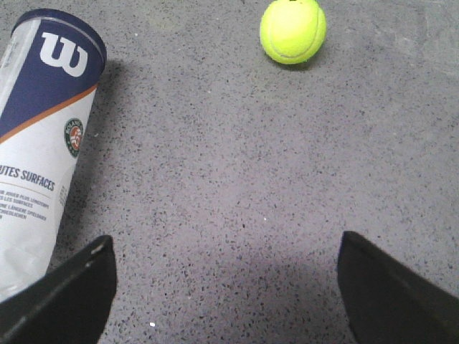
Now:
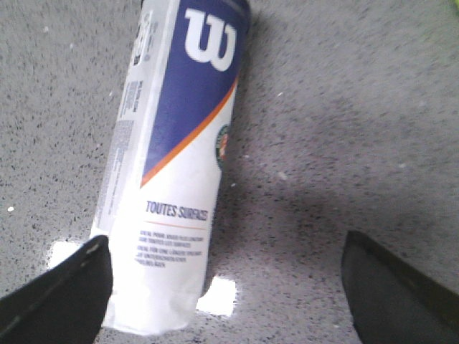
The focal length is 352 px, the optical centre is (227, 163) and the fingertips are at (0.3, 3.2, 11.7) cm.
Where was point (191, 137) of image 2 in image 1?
[39, 117]
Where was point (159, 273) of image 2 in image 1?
out of view
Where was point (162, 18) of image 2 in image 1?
[22, 39]
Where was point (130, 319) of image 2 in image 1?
out of view
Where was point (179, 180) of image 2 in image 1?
[24, 149]
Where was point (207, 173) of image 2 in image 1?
[55, 150]
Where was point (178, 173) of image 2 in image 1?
[23, 143]
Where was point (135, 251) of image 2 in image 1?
out of view
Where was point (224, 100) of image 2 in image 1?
[75, 98]
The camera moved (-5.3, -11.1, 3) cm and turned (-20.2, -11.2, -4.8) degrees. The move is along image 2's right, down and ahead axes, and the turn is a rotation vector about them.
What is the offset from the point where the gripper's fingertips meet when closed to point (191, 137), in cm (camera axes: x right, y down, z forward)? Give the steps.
Same point in image 1: (39, 117)
Lens distortion: small
Corrected for the turn = (39, 117) rotated by (20.2, 11.2, 4.8) degrees = (114, -26)
Shift in y = -26 - 137 = -163 px
Pixels from centre = -26 - 163 = -189 px
Depth = (focal length × move down - pixels from centre × move ahead) / shift = (352 × (-11.1) - (-189) × 3) / (-163) = (-3907.2 - (-567)) / (-163) = -3340.2 / (-163) = 20.5 cm
Right of the camera = (x - centre x) × depth / focal length = (191 - 227) × 20.5 / 352 = -2.1 cm
Down from the camera = (y - centre y) × depth / focal length = (137 - 163) × 20.5 / 352 = -1.5 cm
Offset = (right, down, depth) - fingertips = (-2.1, -1.5, 20.5) - (0.3, 3.2, 11.7) = (-2.4, -4.7, 8.8) cm
Between the fingers? no
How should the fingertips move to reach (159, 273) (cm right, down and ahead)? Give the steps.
Same point in image 1: out of view, so can't triangulate
Depth ≈ 19.5 cm
Right of the camera = (x - centre x) × depth / focal length = (159 - 227) × 19.5 / 352 = -3.8 cm
Down from the camera = (y - centre y) × depth / focal length = (273 - 163) × 19.5 / 352 = 6.1 cm
Offset = (right, down, depth) - fingertips = (-3.8, 6.1, 19.5) - (0.3, 3.2, 11.7) = (-4.1, 2.9, 7.8) cm
Between the fingers? no
